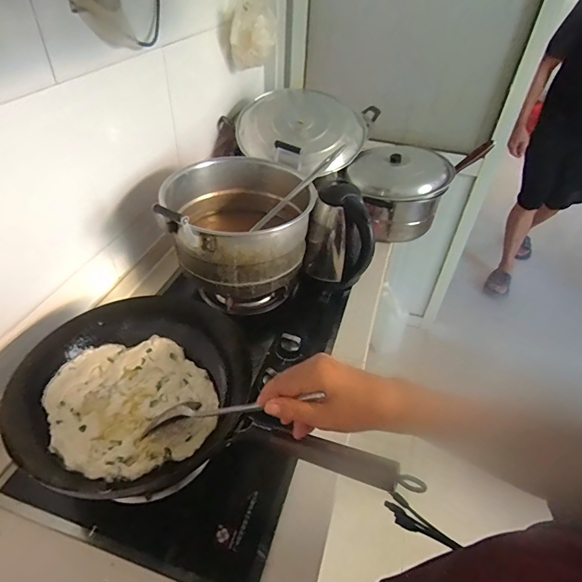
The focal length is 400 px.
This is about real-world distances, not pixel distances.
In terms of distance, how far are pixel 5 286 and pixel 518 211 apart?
7.286 ft

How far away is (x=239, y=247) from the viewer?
27.82 inches

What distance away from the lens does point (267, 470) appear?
0.59 m

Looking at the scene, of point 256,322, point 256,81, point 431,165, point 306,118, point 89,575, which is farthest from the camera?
point 256,81

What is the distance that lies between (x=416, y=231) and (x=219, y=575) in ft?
2.85

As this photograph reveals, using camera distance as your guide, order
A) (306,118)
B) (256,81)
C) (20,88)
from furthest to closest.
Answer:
(256,81) → (306,118) → (20,88)

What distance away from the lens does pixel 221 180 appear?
87.7 cm

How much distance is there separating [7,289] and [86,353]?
160 mm

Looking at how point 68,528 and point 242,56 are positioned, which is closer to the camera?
point 68,528

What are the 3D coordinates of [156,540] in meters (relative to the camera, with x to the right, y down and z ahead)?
(-0.182, 0.337, 0.544)

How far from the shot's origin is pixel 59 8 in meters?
0.59

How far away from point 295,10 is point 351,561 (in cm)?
165.3

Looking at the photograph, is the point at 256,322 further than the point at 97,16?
Yes

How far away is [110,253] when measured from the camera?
2.747ft

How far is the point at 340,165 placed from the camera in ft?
3.79

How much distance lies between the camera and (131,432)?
1.896ft

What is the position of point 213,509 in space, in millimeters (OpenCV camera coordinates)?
(-110, 309, 569)

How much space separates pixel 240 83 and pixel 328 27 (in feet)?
1.08

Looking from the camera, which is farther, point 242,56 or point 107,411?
point 242,56

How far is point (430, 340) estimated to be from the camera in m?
1.90

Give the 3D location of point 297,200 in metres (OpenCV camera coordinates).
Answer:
(0.013, -0.195, 0.870)

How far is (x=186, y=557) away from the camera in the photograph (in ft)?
1.76

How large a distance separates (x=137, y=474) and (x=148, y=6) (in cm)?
78.6
